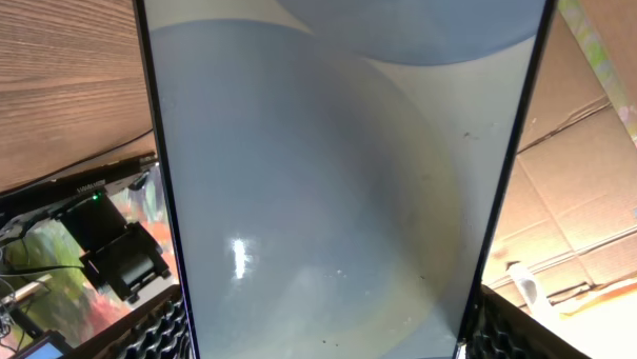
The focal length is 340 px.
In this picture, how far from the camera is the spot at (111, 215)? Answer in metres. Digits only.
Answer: 0.440
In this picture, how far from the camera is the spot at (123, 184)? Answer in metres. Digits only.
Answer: 0.524
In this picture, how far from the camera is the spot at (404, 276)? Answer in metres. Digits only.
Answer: 0.085
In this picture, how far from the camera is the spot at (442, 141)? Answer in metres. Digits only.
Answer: 0.073
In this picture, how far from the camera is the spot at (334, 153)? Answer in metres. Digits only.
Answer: 0.075
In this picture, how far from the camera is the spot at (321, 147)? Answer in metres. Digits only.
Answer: 0.074
